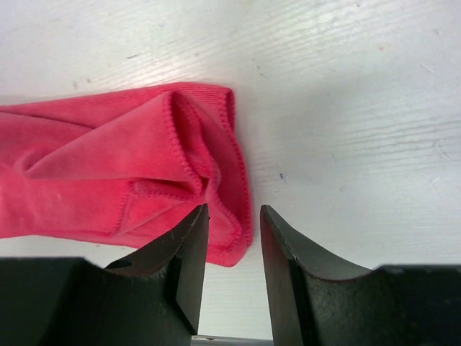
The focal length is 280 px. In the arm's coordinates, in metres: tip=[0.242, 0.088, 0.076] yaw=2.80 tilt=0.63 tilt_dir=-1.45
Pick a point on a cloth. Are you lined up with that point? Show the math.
Cloth: pixel (106, 169)
Going straight down, the gripper lands at: (262, 173)
Offset right in the picture ≈ -0.107 m
Offset up in the picture ≈ 0.005 m
Picture right, in the arm's axes = (cos(yaw), sin(yaw)) = (cos(2.80), sin(2.80)) = (-0.942, 0.335)
Picture up, in the arm's axes = (-sin(yaw), cos(yaw)) = (-0.335, -0.942)
Move = offset right * picture right + offset up * picture up = -0.107 * (-0.942, 0.335) + 0.005 * (-0.335, -0.942) = (0.099, -0.041) m
Goal = tip + move = (0.242, 0.088) + (0.099, -0.041) = (0.341, 0.047) m
Distance to move = sqrt(0.099^2 + (-0.041)^2) = 0.107 m
Lined up (within 0.02 m)? 0.107 >= 0.02, so no
